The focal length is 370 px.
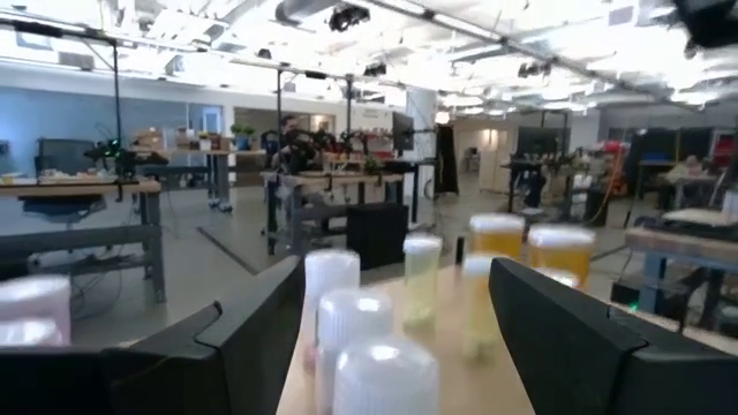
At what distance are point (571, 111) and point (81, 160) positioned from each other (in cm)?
540.2

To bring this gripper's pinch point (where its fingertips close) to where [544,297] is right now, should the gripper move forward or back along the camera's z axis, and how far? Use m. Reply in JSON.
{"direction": "back", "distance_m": 0.030}

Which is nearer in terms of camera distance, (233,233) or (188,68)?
(233,233)

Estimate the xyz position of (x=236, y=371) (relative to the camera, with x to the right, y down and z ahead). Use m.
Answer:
(-0.022, 0.027, 0.062)

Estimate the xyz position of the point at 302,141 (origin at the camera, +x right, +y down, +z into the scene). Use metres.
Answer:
(-0.633, -0.639, 3.449)

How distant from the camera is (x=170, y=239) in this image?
152.28 inches

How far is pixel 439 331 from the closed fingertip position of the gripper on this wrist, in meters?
0.166

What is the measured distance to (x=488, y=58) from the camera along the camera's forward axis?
4.987m

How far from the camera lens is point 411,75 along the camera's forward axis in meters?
5.055

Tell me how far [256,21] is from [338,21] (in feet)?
3.119

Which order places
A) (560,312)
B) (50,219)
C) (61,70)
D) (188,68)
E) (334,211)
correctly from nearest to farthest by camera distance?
1. (560,312)
2. (50,219)
3. (334,211)
4. (61,70)
5. (188,68)

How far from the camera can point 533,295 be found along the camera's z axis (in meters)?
0.084

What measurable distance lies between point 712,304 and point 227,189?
15.062ft

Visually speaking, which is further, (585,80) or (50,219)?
(585,80)

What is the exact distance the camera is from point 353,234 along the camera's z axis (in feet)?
10.783

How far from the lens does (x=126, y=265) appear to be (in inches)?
97.56

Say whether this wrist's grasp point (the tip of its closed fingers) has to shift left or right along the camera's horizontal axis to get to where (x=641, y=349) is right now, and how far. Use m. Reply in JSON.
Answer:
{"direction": "right", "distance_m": 0.033}

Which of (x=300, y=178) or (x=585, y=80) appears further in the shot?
(x=585, y=80)

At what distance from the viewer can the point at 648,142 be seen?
4.811m

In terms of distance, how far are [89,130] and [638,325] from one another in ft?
16.259

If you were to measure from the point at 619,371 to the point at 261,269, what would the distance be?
323.1 centimetres

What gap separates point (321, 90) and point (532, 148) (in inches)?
111.02

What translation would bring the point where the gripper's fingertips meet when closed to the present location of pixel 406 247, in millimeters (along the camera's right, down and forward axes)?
(15, 7, 159)

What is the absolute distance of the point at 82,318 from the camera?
7.257 ft

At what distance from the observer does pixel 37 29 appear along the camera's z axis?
2708 mm

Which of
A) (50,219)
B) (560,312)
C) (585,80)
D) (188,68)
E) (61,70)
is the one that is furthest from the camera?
(585,80)

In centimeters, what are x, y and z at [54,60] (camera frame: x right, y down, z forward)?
(-338.2, -160.2, 394.7)
